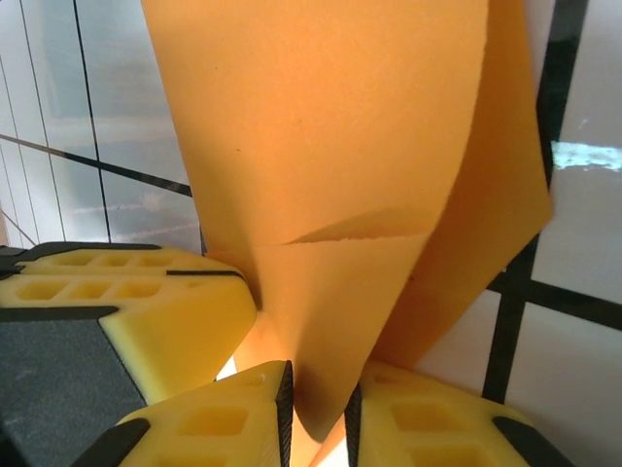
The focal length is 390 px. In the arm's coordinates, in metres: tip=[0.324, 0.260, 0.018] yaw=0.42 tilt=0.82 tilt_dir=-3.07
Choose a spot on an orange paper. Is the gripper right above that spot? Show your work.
Orange paper: pixel (357, 135)
Where the gripper would land: (319, 379)
Error right in the image ≈ 0.010 m
Error up in the image ≈ 0.057 m
Image right, in the arm's axes = (cos(yaw), sin(yaw)) = (cos(0.42), sin(0.42)) = (0.913, 0.408)
Image up, in the arm's axes = (-sin(yaw), cos(yaw)) = (-0.408, 0.913)
Move = error right × image right + error up × image up = 0.010 × (0.913, 0.408) + 0.057 × (-0.408, 0.913) = (-0.014, 0.056) m
Goal = tip + move = (0.324, 0.260) + (-0.014, 0.056) = (0.310, 0.316) m
Distance to move = √((-0.014)² + 0.056²) = 0.058 m
Lined up (within 0.02 m)? 0.058 ≥ 0.02, so no
